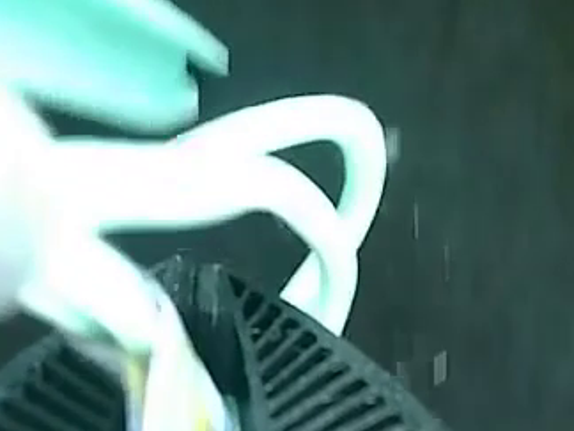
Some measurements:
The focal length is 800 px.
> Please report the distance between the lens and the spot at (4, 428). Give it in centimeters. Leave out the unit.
9.4
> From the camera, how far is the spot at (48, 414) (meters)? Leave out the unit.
0.098
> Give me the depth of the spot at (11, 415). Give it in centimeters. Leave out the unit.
9.7
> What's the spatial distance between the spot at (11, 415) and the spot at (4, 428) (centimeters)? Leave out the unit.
0.3
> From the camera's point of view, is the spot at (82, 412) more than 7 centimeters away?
Yes
